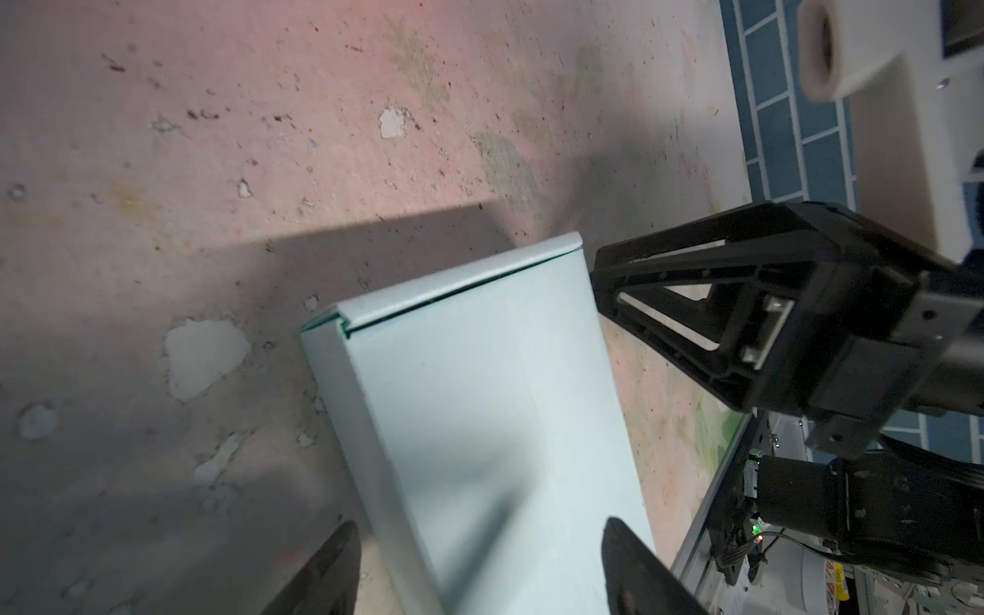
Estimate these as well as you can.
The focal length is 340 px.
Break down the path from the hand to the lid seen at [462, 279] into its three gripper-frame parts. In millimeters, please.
left 4, then up 56, then forward 35
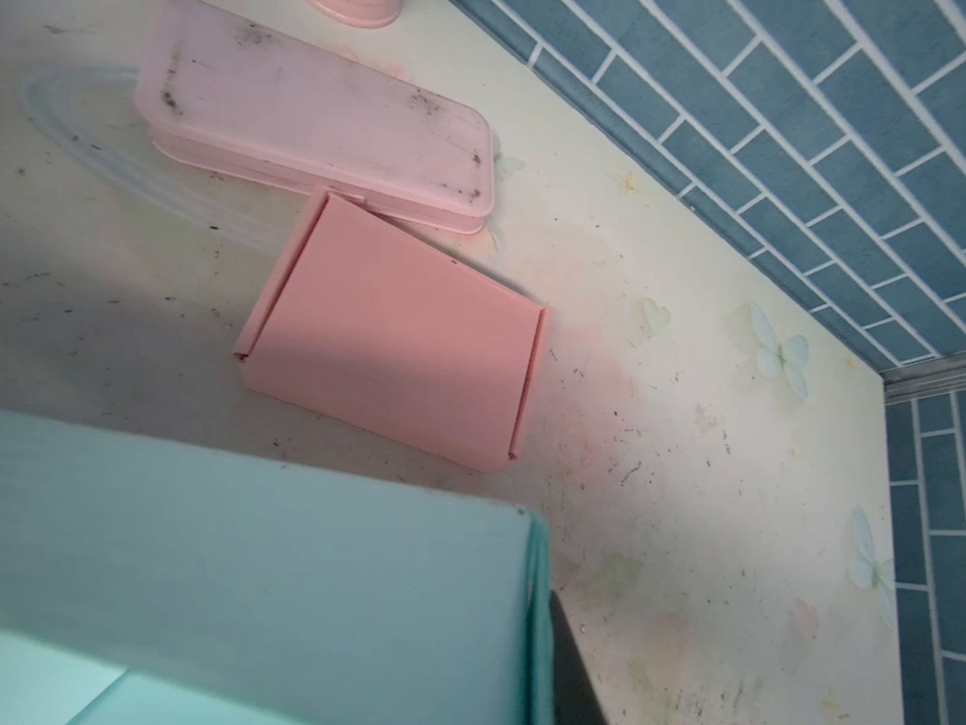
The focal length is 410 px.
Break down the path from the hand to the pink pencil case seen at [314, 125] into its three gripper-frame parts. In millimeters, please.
left 120, then up 105, then forward 229
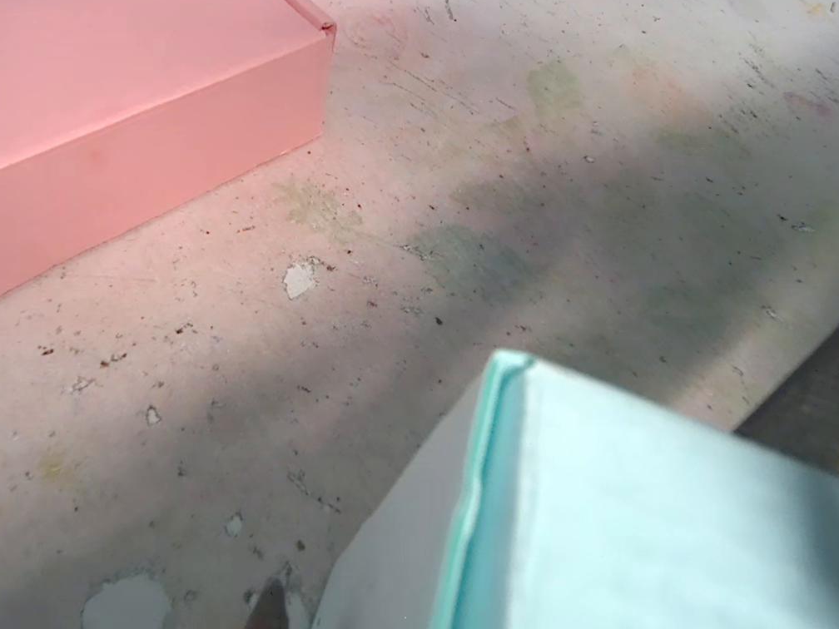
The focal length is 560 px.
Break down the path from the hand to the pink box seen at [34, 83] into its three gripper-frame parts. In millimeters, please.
left 83, then up 64, then forward 101
